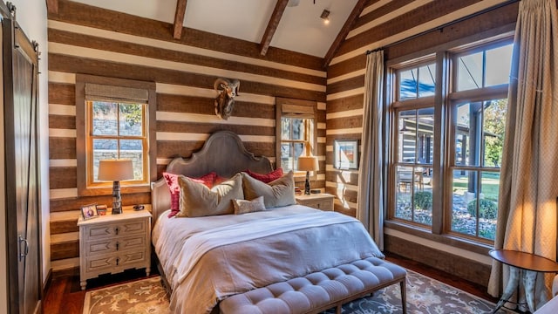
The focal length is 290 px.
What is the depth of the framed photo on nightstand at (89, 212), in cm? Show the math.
Endpoints: (81, 213), (97, 210)
Physical size ≈ 18.7 cm
Size in pixels = √((97 − 81)² + (213 − 210)²) = 16 px
Depth = focal length × physical size ÷ size in pixels = 290 × 18.7 ÷ 16 = 338.9 cm
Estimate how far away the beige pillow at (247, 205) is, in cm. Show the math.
Endpoints: (233, 207), (264, 203)
Physical size ≈ 37.5 cm
Size in pixels = √((264 − 233)² + (207 − 203)²) = 31 px
Depth = focal length × physical size ÷ size in pixels = 290 × 37.5 ÷ 31 = 350.8 cm
